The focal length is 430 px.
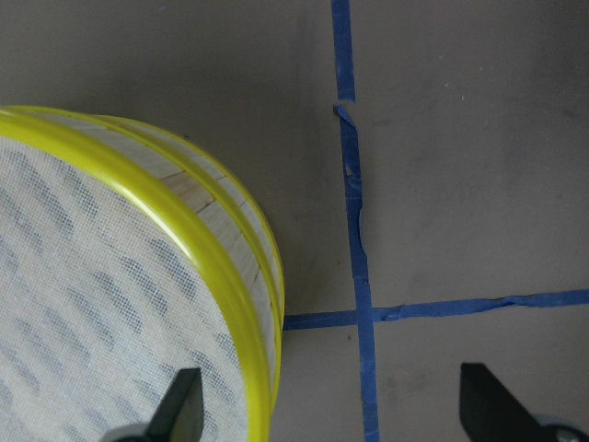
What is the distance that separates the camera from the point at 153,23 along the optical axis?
0.791ft

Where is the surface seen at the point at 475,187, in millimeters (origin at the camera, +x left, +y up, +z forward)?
(-107, 20, 255)

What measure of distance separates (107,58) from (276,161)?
0.113m

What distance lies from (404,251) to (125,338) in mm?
164

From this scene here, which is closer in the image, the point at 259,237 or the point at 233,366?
the point at 233,366

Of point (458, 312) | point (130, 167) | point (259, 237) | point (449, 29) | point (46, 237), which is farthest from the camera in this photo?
point (458, 312)

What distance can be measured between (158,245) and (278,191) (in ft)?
0.326

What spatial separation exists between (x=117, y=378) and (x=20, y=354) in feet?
0.145

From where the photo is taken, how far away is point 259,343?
0.531 feet

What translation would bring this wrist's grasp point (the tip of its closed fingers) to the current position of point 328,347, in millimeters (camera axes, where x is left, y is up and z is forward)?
(-9, -24, 116)

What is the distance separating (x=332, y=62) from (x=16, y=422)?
24.0 cm

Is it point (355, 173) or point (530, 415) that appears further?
point (355, 173)

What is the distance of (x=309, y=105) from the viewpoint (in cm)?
24.8

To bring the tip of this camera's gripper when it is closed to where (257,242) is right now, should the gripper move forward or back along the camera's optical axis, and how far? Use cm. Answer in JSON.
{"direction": "forward", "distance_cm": 4.2}

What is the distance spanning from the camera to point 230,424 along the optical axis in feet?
0.609

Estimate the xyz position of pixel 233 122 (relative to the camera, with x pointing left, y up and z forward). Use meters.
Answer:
(0.037, 0.057, 0.251)

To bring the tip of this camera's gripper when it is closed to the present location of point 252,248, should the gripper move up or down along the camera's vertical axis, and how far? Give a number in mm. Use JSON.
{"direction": "up", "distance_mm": 46}

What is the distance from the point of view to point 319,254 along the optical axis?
0.265 metres

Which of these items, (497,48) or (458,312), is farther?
(458,312)

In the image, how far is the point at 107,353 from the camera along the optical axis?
7.35 inches

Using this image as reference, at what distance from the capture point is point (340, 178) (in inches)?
10.07

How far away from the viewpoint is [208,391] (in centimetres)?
18.6

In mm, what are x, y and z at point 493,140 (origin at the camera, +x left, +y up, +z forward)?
(-115, 47, 250)

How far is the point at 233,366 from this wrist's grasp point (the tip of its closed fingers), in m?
0.044

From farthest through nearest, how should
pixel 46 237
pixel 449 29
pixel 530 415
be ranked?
1. pixel 449 29
2. pixel 46 237
3. pixel 530 415

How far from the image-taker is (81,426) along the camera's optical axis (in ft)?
0.635

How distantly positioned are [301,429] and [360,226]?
14.4 centimetres
